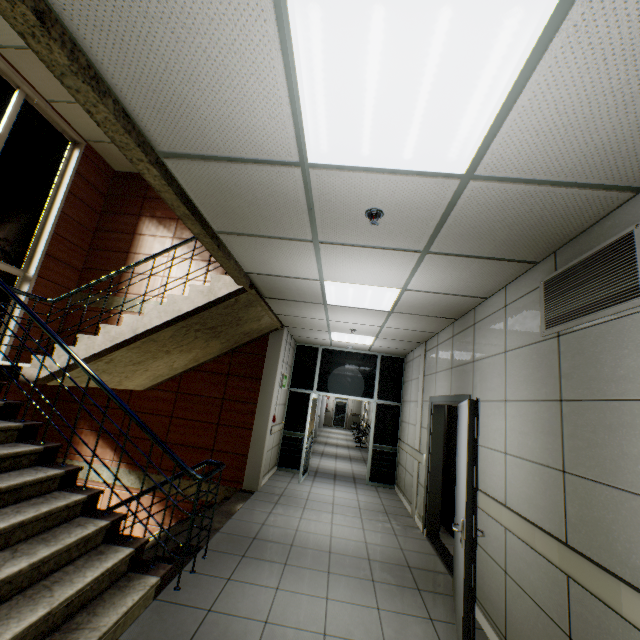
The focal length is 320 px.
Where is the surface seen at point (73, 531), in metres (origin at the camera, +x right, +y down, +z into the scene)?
(-2.07, 1.77, 2.68)

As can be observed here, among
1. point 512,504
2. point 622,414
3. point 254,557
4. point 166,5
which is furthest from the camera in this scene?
point 254,557

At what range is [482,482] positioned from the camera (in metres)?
3.42

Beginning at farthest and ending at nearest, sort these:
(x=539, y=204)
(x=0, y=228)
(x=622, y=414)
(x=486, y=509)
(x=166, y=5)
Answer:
1. (x=0, y=228)
2. (x=486, y=509)
3. (x=539, y=204)
4. (x=622, y=414)
5. (x=166, y=5)

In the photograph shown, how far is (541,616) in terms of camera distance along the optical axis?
229 cm

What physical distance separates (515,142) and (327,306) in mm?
3566

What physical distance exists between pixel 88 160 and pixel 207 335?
18.4 feet

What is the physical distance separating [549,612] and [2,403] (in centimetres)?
508

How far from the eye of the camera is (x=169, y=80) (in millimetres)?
1582

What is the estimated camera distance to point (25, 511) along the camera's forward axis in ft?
8.32

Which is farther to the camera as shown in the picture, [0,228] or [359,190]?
[0,228]

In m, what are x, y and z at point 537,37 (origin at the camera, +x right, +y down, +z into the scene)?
(0.81, -1.06, 1.20)

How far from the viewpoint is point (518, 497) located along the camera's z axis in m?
2.74

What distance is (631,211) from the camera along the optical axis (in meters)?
1.93

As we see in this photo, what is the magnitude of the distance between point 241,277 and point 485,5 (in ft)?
10.9

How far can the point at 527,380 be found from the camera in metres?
2.81

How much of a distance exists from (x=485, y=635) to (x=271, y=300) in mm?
4514

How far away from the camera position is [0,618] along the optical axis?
192cm

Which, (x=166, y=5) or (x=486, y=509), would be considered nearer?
(x=166, y=5)

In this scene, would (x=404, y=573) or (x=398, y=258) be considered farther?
(x=404, y=573)

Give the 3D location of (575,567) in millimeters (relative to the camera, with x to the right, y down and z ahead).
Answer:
(1573, 1524, 1971)

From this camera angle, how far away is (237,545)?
3.95 metres

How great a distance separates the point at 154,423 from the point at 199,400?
102 cm
